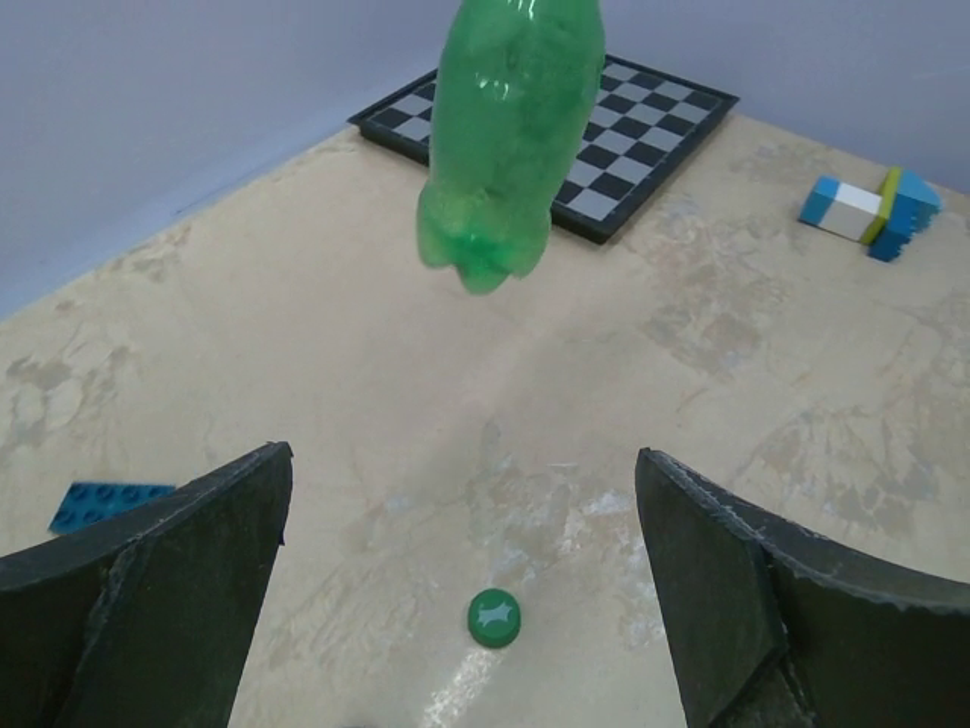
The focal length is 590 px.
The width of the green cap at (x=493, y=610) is 2.8 centimeters.
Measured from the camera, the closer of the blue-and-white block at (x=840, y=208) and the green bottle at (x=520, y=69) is the green bottle.
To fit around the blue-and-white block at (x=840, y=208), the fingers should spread 4.3 centimeters.
